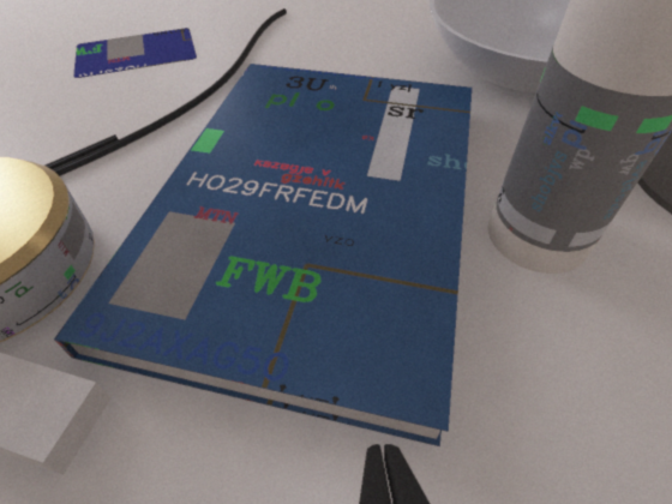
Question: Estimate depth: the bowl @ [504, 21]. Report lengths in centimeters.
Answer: 34.0 centimetres

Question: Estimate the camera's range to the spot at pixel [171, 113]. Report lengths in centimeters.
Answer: 27.4 centimetres

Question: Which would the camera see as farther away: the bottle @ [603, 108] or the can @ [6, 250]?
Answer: the can

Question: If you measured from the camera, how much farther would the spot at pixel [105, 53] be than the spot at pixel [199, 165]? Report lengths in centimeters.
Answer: 10.8 centimetres

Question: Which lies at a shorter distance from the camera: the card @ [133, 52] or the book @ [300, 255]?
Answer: the book

